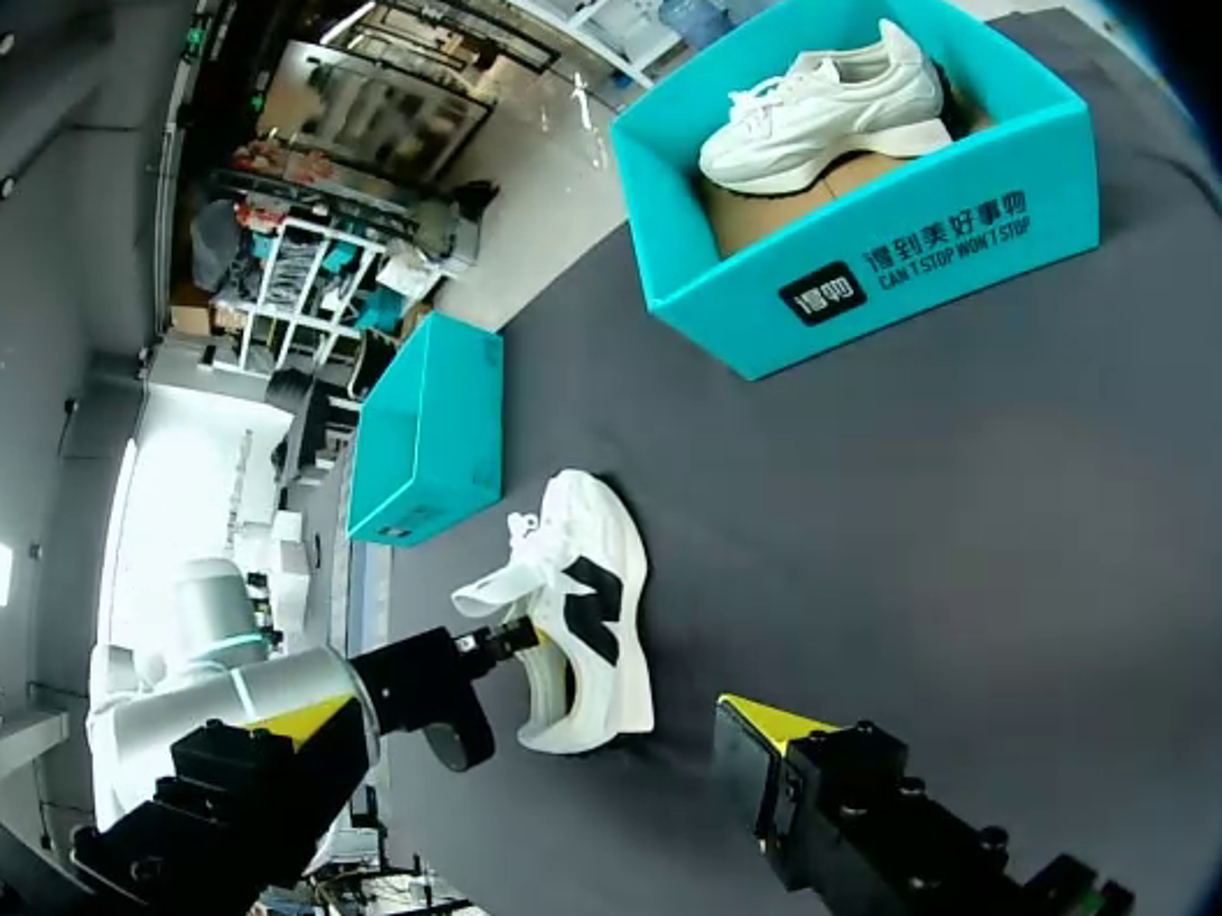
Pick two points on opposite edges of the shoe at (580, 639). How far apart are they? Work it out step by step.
Real span ≈ 23.4 cm
Opposite edges: (522, 516), (624, 732)
Span in the image = √((624 - 522)² + (732 - 516)²) = 239 px
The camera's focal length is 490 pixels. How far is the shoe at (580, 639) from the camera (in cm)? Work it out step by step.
Distance from the camera = focal length × real span / span in the image = 490 × 23.4 / 239 = 48.0 cm
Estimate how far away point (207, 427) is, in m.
3.989
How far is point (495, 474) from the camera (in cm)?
71.4
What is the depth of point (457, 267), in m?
3.053
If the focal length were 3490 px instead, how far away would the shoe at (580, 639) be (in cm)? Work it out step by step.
Distance from the camera = focal length × real span / span in the image = 3490 × 23.4 / 239 = 341.7 cm
